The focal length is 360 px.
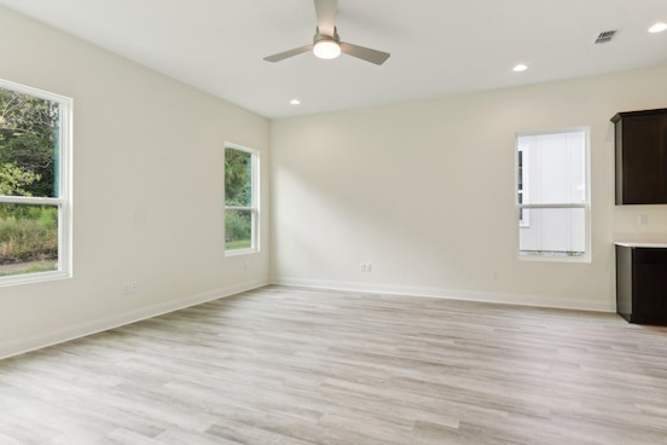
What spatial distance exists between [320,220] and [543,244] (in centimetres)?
331

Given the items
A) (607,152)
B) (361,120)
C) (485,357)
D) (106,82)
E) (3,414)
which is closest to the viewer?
(3,414)

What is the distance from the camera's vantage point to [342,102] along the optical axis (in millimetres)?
5533

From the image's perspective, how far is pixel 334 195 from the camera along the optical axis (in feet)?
19.8

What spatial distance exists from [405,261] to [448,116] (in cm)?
224

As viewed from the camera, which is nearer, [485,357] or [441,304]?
[485,357]

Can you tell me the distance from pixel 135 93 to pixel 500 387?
15.0ft

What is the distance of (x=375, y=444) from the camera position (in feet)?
6.11

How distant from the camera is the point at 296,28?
3.34 meters

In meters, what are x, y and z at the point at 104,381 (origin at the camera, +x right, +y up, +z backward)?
(-1.62, -1.12, -2.56)

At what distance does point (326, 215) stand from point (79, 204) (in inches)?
137

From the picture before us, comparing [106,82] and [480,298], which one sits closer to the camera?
[106,82]

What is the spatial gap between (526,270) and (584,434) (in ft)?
10.6

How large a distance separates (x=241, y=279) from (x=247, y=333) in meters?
2.24

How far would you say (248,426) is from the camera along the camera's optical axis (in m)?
2.02

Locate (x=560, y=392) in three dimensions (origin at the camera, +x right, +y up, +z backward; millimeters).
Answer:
(1502, -1124, -2414)

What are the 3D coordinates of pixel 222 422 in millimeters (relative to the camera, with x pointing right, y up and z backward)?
(-626, -1131, -2057)

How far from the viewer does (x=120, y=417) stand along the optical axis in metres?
2.09

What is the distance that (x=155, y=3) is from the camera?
2.94m

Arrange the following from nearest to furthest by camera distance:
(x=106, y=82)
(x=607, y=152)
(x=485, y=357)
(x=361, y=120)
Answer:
(x=485, y=357) < (x=106, y=82) < (x=607, y=152) < (x=361, y=120)

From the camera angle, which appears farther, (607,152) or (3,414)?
(607,152)

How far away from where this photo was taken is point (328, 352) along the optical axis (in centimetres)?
313

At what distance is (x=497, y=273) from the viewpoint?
197 inches
